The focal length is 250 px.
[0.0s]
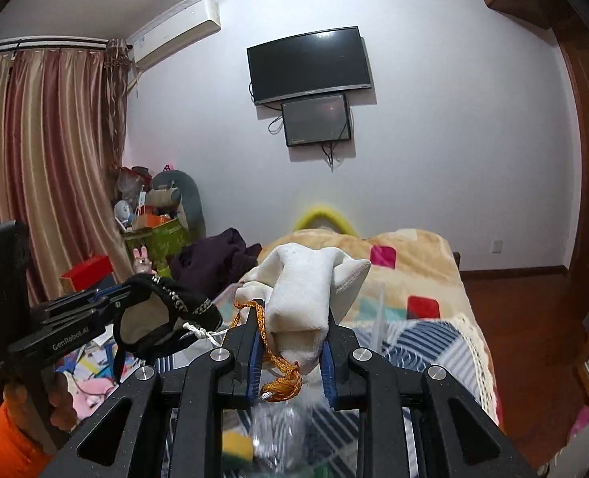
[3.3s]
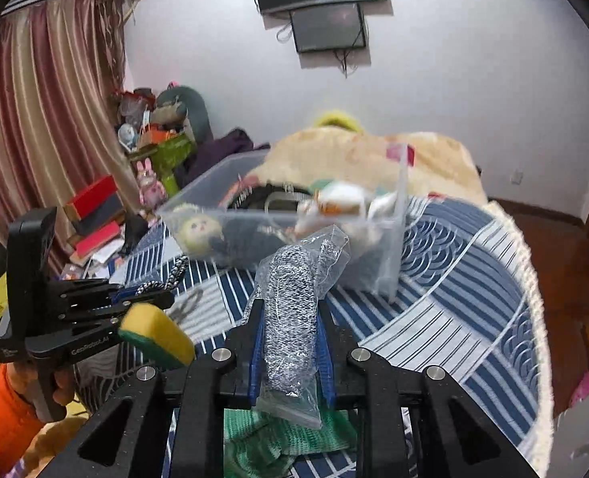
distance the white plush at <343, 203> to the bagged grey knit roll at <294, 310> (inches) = 4
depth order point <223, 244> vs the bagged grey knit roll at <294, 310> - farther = point <223, 244>
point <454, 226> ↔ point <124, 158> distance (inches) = 76
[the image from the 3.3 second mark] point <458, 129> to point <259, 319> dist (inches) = 63
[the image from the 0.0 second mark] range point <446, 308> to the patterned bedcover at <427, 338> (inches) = 12
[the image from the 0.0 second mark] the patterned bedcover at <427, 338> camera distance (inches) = 11
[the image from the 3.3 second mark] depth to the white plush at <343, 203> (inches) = 7
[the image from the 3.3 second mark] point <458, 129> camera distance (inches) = 45
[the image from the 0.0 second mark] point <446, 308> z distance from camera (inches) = 19
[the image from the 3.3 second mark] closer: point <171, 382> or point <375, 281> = point <171, 382>
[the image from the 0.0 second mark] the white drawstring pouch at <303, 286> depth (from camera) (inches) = 4
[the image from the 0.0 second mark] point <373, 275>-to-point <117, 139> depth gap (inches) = 38
